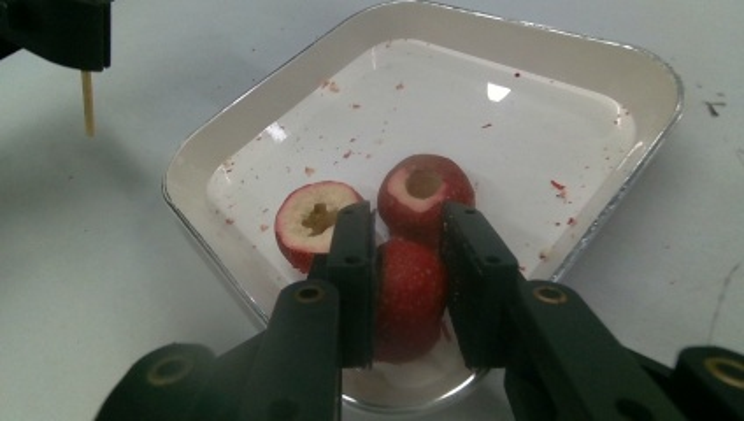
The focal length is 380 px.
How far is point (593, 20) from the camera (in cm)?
17.5
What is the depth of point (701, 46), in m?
0.149
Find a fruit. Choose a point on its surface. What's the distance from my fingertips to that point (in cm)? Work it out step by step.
Where the fingertips would meet: at (401, 232), depth ≈ 11.2 cm
Fruit: at (313, 204), depth ≈ 12.2 cm
Forward = object depth - fingertip depth = 12.2 - 11.2 = 1.0 cm
Right of the fingertips ≈ -2.7 cm
Down from the fingertips ≈ -0.8 cm
Total distance = sqrt(forward^2 + right^2 + down^2) = sqrt(1.0^2 + (-2.7)^2 + (-0.8)^2) = 3.0 cm
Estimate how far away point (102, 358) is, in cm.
13.2
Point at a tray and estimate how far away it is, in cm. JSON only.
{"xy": [543, 104], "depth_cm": 14.7}
